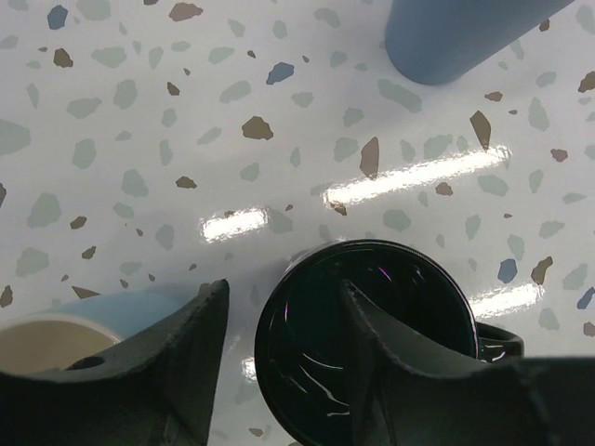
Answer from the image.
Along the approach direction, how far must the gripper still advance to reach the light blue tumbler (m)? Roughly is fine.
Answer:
0.10 meters
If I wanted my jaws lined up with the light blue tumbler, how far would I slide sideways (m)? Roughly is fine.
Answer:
right by 0.07 meters
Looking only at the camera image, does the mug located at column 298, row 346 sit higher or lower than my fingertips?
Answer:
lower
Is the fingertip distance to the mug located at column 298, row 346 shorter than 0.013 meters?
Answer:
no
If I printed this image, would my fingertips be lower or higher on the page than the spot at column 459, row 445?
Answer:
higher
